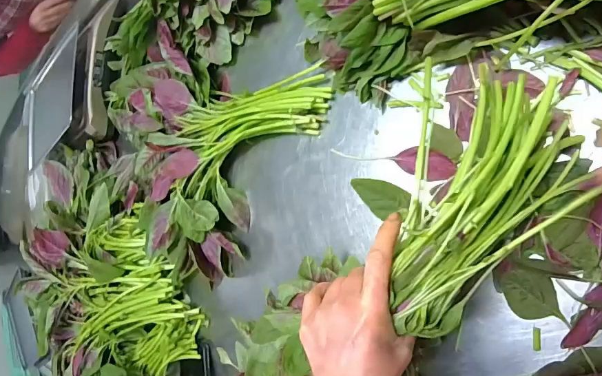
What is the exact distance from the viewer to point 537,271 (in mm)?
367

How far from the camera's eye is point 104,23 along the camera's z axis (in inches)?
31.66

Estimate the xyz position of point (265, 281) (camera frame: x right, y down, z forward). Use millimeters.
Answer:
(-52, 127, 578)

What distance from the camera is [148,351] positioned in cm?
68.4

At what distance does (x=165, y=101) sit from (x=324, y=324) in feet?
1.494

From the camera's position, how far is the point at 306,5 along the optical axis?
1.436ft

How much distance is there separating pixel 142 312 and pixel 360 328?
49.5 centimetres

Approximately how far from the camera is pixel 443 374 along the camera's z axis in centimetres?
42.8

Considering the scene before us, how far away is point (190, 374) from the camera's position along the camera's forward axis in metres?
0.766

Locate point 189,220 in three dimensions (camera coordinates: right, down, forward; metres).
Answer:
(-0.157, 0.042, 0.577)

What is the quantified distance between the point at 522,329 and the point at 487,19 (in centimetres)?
33.4

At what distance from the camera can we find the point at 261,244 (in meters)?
0.578

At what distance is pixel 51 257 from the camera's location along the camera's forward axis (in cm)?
67.2

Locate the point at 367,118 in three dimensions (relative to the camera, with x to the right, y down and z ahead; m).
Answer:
(0.076, -0.082, 0.490)

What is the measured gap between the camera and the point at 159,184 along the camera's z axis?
60.4 centimetres
